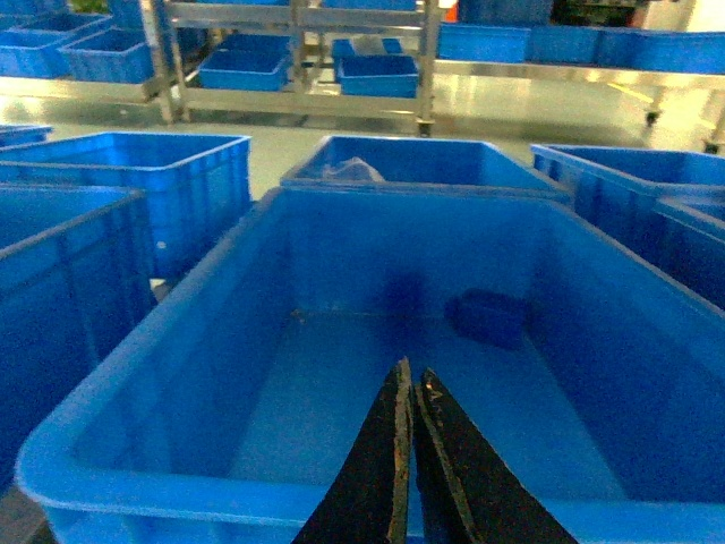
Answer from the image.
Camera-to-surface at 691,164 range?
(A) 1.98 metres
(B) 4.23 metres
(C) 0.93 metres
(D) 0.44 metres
(C) 0.93 metres
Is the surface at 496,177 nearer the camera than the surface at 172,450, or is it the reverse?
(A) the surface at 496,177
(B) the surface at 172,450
(B) the surface at 172,450
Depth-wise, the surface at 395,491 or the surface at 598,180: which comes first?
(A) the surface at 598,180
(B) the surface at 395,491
(B) the surface at 395,491
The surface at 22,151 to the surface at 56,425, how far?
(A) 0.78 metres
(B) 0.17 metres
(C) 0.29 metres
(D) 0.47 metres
(A) 0.78 metres
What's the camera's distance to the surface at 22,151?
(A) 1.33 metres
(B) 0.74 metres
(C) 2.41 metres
(B) 0.74 metres
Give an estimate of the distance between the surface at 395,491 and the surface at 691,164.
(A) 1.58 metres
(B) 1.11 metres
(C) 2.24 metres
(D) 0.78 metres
(B) 1.11 metres
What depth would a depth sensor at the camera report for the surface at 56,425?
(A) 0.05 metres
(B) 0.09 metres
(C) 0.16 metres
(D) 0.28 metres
(C) 0.16 metres
